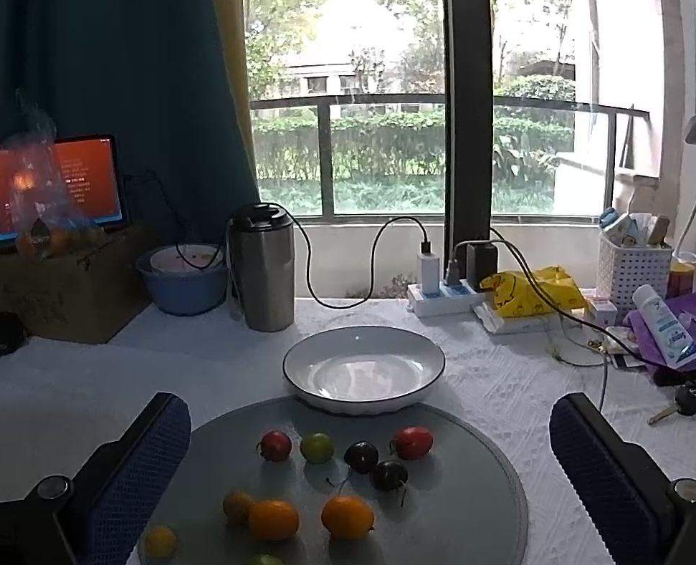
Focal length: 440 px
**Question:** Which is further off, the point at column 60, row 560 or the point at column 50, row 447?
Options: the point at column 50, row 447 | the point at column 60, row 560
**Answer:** the point at column 50, row 447

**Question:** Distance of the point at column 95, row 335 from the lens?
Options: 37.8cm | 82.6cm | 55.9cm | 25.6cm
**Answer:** 55.9cm

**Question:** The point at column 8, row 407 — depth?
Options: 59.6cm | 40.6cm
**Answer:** 40.6cm

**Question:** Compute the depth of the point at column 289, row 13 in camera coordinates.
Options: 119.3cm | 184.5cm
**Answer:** 184.5cm

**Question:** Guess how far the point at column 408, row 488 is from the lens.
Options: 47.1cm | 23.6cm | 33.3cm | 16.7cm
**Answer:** 33.3cm

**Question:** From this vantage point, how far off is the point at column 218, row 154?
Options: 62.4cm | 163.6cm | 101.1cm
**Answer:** 62.4cm

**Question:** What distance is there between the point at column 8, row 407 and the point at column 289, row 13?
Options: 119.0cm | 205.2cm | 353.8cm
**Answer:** 205.2cm

